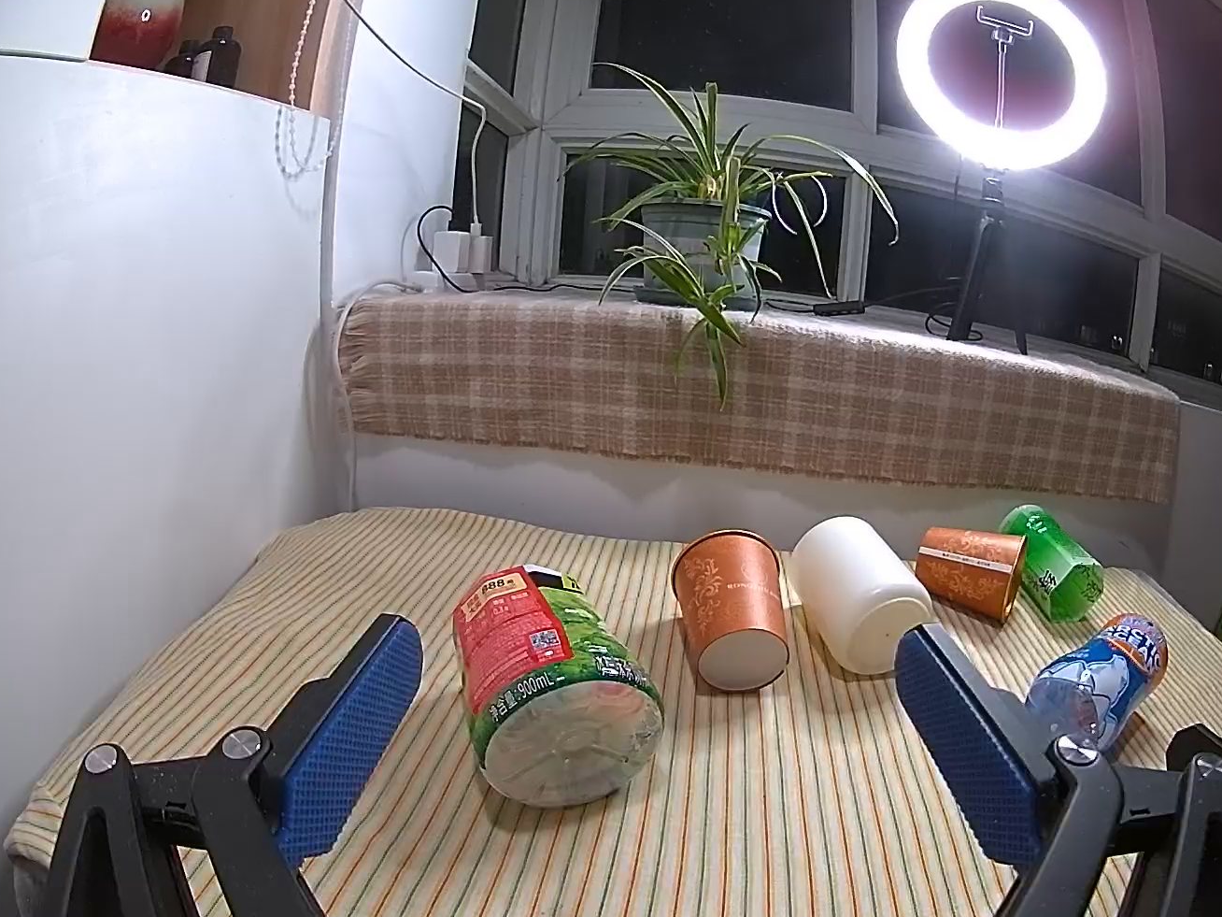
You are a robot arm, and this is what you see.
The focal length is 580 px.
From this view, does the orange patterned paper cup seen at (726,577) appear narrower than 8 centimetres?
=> yes
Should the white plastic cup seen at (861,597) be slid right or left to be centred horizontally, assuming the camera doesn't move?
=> left
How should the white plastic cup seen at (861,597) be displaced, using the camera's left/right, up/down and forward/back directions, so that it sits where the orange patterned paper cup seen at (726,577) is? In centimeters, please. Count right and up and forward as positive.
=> -8, +1, +1
